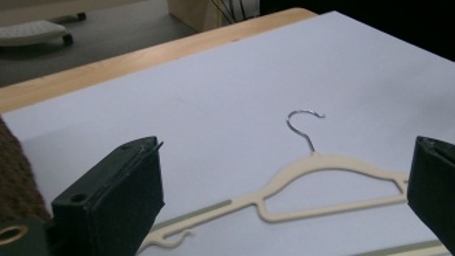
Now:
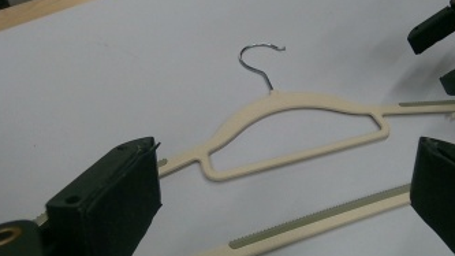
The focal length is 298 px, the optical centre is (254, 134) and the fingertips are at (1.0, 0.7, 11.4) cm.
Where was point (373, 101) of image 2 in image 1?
[397, 169]
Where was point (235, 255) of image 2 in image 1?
out of view
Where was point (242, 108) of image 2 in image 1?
[290, 165]
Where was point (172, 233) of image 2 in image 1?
out of view
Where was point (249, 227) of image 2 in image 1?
out of view
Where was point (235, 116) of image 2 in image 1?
[284, 171]
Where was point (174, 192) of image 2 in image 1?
[235, 227]
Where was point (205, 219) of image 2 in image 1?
[260, 252]
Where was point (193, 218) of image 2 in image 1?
[250, 250]
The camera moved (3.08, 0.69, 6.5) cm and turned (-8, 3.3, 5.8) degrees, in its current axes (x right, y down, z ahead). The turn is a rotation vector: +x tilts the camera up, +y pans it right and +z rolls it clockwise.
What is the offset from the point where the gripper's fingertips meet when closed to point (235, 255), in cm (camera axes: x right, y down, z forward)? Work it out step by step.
Same point in image 1: out of view, so can't triangulate
Estimated depth ≈ 17.6 cm
Right of the camera = (x - centre x) × depth / focal length = (235 - 254) × 17.6 / 298 = -1.1 cm
Down from the camera = (y - centre y) × depth / focal length = (255 - 134) × 17.6 / 298 = 7.1 cm
Offset = (right, down, depth) - fingertips = (-1.1, 7.1, 17.6) - (1.0, 0.7, 11.4) = (-2.1, 6.4, 6.2) cm
If I closed now, would that point be between the fingertips? no
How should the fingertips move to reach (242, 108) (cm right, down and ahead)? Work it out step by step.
Same point in image 1: (290, 165)
Lens distortion: small
Corrected for the turn = (290, 165) rotated by (8, -3.3, -5.8) degrees = (273, 120)
Disparity in x = 273 - 242 = 31 px
Pixels from centre = 273 - 254 = 19 px
Depth = (focal length × move right - pixels from centre × move ahead) / disparity = (298 × 3.08 - 19 × 6.5) / 31 = (917.84 - 123.5) / 31 = 794.34 / 31 = 25.6 cm
Right of the camera = (x - centre x) × depth / focal length = (242 - 254) × 25.6 / 298 = -1.0 cm
Down from the camera = (y - centre y) × depth / focal length = (108 - 134) × 25.6 / 298 = -2.2 cm
Offset = (right, down, depth) - fingertips = (-1.0, -2.2, 25.6) - (1.0, 0.7, 11.4) = (-2.0, -2.9, 14.2) cm
If I closed now, would that point be between the fingertips? no
